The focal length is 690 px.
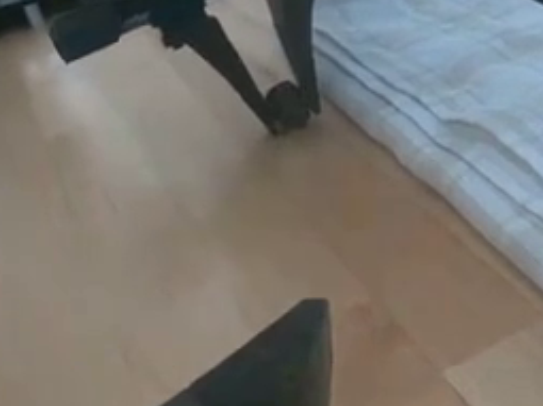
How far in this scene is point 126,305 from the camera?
300 mm

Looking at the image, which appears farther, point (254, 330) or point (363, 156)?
point (363, 156)

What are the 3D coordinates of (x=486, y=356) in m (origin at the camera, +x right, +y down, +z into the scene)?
(0.077, 0.054, 0.235)

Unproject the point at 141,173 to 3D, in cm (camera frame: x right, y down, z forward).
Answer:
(-6.9, -1.6, 39.1)

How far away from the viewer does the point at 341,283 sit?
282 millimetres

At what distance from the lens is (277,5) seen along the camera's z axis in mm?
371

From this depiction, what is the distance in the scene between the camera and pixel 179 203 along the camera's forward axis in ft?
1.18

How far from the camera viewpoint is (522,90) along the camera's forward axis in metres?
0.34

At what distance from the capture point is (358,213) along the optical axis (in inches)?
12.63

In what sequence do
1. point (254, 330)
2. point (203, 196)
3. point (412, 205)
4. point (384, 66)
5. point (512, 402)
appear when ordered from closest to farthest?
point (512, 402) → point (254, 330) → point (412, 205) → point (203, 196) → point (384, 66)

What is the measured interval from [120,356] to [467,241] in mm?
148

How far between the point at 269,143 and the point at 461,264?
150 millimetres

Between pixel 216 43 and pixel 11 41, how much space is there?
31.3 centimetres

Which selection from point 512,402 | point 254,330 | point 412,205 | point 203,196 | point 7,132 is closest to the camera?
point 512,402

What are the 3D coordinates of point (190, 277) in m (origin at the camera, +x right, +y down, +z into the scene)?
(-0.034, 0.033, 0.307)

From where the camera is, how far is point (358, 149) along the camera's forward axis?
0.37 m

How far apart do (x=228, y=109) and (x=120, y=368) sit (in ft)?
0.68

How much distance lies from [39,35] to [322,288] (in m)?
0.43

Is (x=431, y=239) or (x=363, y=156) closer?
(x=431, y=239)

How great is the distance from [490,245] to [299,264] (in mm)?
82

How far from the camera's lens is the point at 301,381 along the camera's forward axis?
8.7cm

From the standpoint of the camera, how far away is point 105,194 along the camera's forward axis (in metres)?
0.38

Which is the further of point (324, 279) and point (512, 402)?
point (324, 279)
